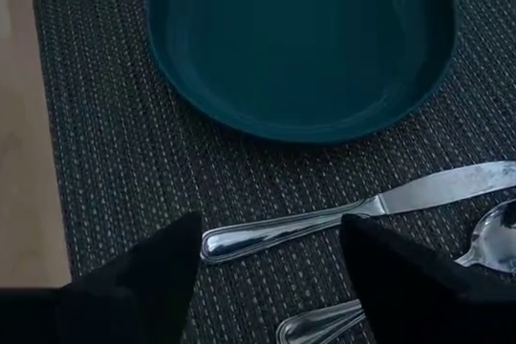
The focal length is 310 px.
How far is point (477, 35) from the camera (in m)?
0.238
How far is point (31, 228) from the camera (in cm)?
19.8
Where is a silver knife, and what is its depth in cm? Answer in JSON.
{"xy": [233, 242], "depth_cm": 18.1}
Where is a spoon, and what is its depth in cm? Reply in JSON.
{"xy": [507, 238], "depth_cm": 16.9}
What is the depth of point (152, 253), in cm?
7.4
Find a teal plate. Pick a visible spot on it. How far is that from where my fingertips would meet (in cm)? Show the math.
Where the fingertips would meet: pixel (270, 226), depth ≈ 10.9 cm
Teal plate: pixel (303, 71), depth ≈ 22.1 cm
Forward = object depth - fingertip depth = 22.1 - 10.9 = 11.2 cm
Right of the fingertips ≈ 3.4 cm
Down from the fingertips ≈ -9.1 cm
Total distance = √(forward² + right² + down²) = √(11.2² + 3.4² + (-9.1)²) = 14.8 cm
